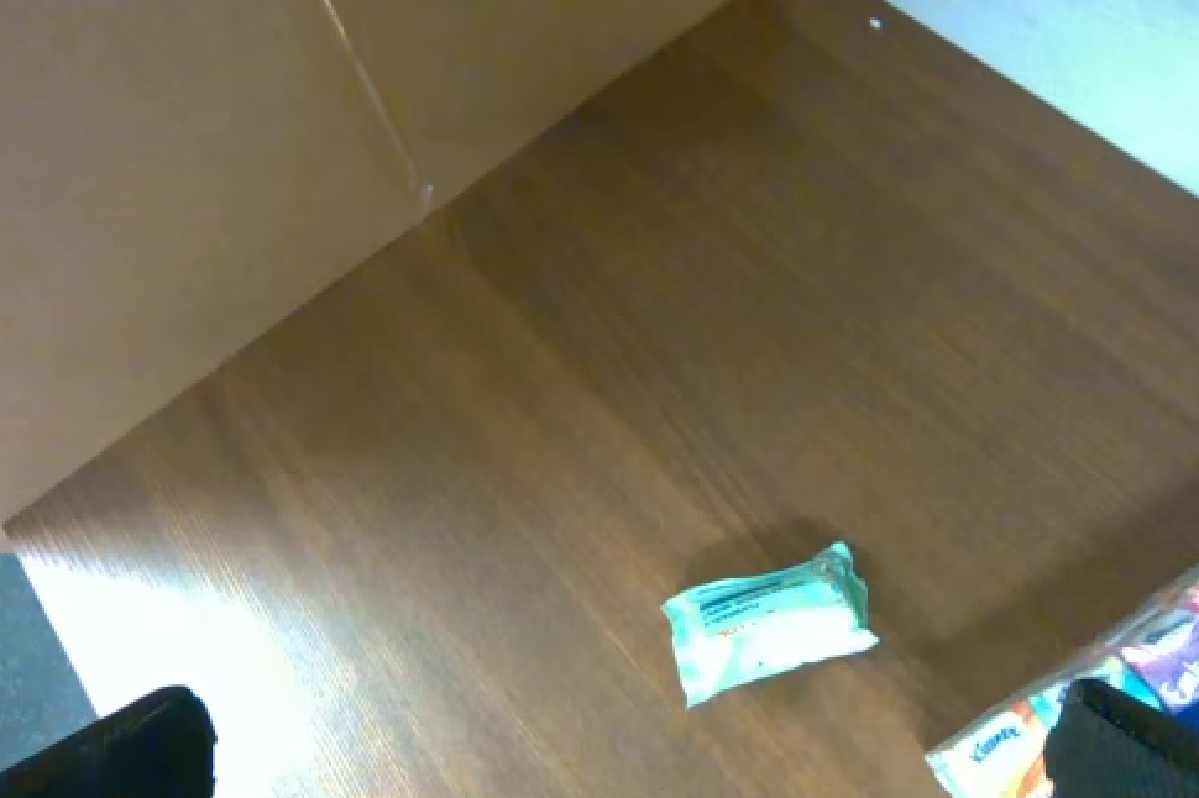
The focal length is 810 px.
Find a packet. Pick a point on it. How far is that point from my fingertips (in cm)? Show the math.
Where the fingertips would meet: at (653, 731), depth: about 9.5 cm
Packet: at (762, 626), depth: about 44.0 cm
Forward = object depth - fingertip depth = 44.0 - 9.5 = 34.5 cm
Right of the fingertips: about 5.6 cm
Down from the fingertips: about 6.4 cm
Distance = sqrt(forward^2 + right^2 + down^2) = sqrt(34.5^2 + 5.6^2 + 6.4^2) = 35.5 cm
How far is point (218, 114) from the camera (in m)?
0.477
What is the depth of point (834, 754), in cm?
45.7
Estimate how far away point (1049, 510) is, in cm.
50.1
